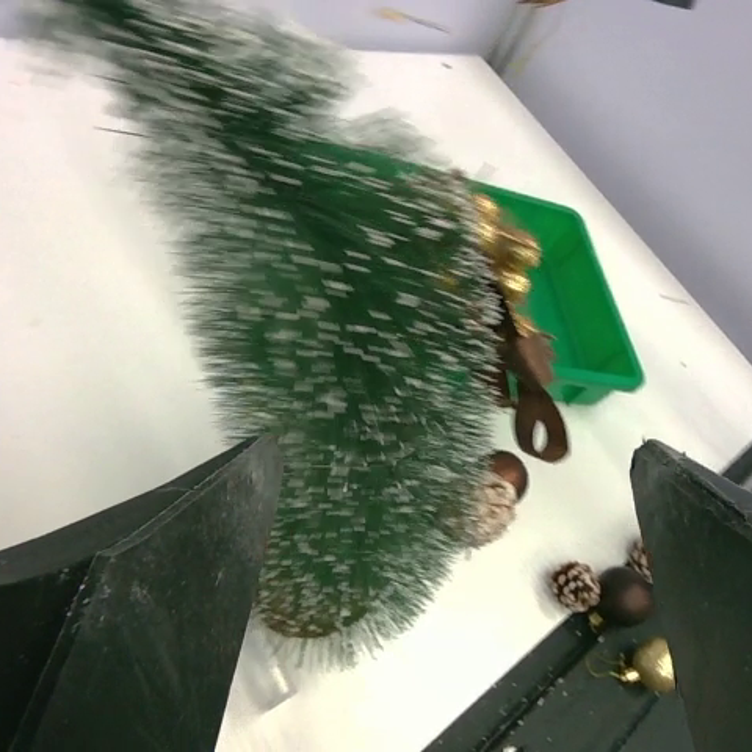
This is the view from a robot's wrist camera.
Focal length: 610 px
If the tree drifted to the left in the image, would it gain clearance from the pine cone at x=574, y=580?
[1] no
[2] yes
Answer: 2
In 'the tree is ___ the camera than the pine cone', which phrase, closer to or farther from, would make the sentence right?
[1] farther from
[2] closer to
Answer: 2
If the image is turned a quarter turn clockwise, does the tree end up lower or higher than the pine cone?
[1] lower
[2] higher
Answer: 2
If depth keying removed only the more distant of the tree and the pine cone, would the pine cone stay in the picture?
[1] yes
[2] no
Answer: 2
